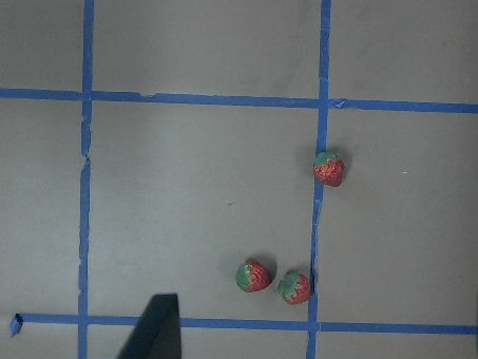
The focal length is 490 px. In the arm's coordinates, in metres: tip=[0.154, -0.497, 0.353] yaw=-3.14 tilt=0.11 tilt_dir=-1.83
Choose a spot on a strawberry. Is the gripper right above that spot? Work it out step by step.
Strawberry: at (294, 285)
Spot straight below the gripper: (294, 183)
Error right in the picture ≈ -0.003 m
Error up in the picture ≈ -0.099 m
Picture right, in the arm's axes = (cos(yaw), sin(yaw)) = (cos(-3.14), sin(-3.14)) = (-1.000, -0.002)
Picture up, in the arm's axes = (-sin(yaw), cos(yaw)) = (0.002, -1.000)
Move = error right × picture right + error up × picture up = -0.003 × (-1.000, -0.002) + (-0.099) × (0.002, -1.000) = (0.003, 0.099) m
Goal = tip + move = (0.154, -0.497) + (0.003, 0.099) = (0.157, -0.398) m
Distance to move = √(0.003² + 0.099²) = 0.099 m
Lined up (within 0.02 m)? 0.099 ≥ 0.02, so no
